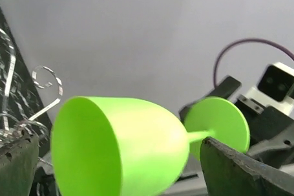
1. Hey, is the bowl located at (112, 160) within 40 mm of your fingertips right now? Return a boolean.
true
